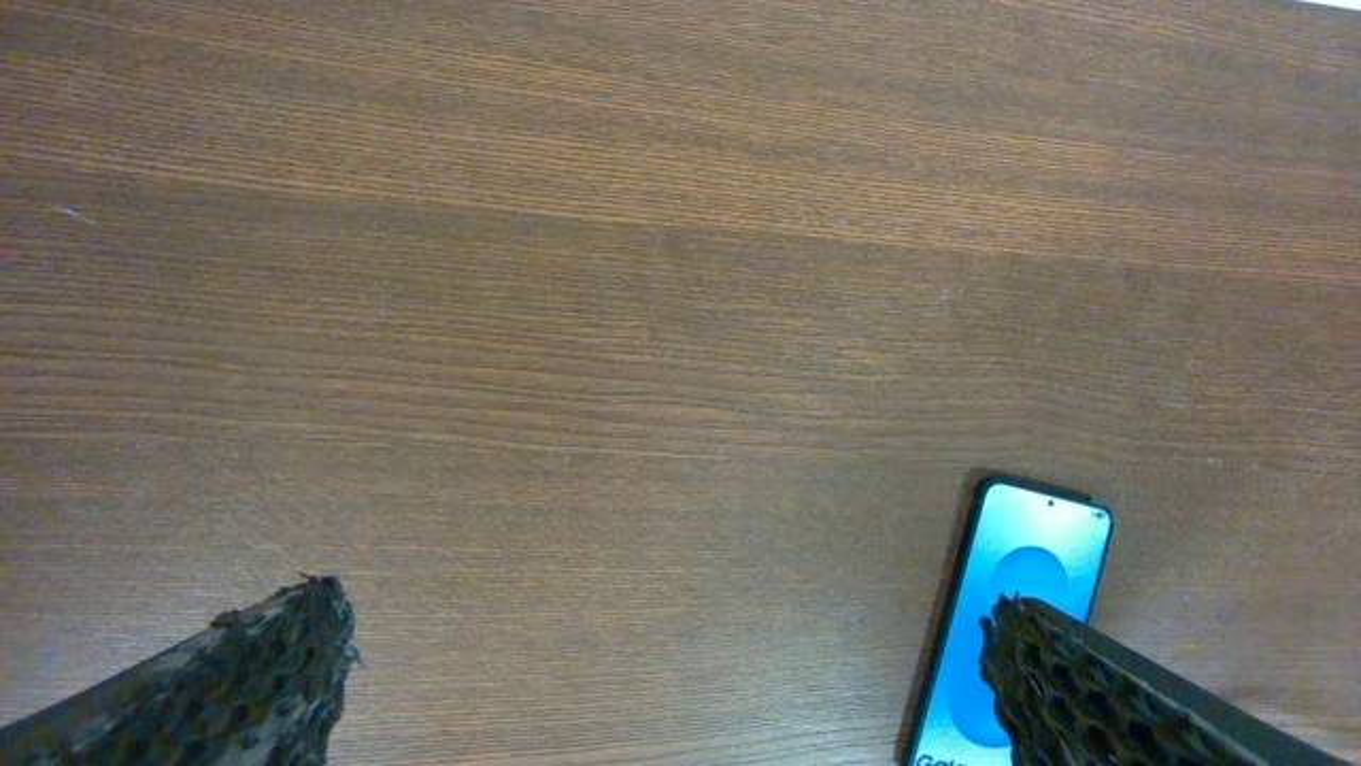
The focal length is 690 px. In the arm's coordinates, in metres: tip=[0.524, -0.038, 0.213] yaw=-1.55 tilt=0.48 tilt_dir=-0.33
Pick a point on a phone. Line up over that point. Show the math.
Phone: at (1036, 528)
Going straight down, the gripper lands at: (592, 456)
Error right in the picture: about 0.220 m
Error up in the picture: about -0.039 m
Picture right, in the arm's axes = (cos(yaw), sin(yaw)) = (cos(-1.55), sin(-1.55)) = (0.021, -1.000)
Picture up, in the arm's axes = (-sin(yaw), cos(yaw)) = (1.000, 0.021)
Move = error right * picture right + error up * picture up = 0.220 * (0.021, -1.000) + (-0.039) * (1.000, 0.021) = (-0.034, -0.221) m
Goal = tip + move = (0.524, -0.038) + (-0.034, -0.221) = (0.490, -0.259) m
Distance to move = sqrt((-0.034)^2 + (-0.221)^2) = 0.224 m
Lined up before moving (within 0.02 m)? 0.224 >= 0.02, so no
